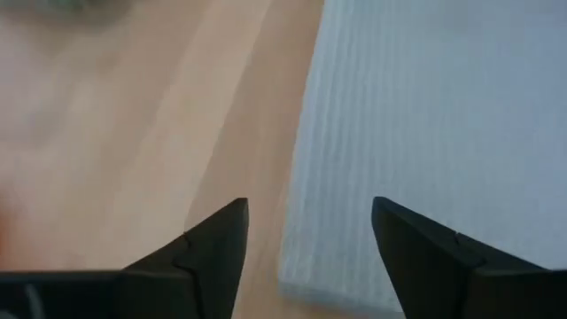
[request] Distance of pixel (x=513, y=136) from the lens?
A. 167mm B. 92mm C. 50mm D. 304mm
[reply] A
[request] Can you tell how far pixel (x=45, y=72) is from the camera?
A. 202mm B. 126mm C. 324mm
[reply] A
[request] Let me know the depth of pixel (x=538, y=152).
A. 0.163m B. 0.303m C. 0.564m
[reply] A
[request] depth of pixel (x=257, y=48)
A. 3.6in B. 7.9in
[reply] B
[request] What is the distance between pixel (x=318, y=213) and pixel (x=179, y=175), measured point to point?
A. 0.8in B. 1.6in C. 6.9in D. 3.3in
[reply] D
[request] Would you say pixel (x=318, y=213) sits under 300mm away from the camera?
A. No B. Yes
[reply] B
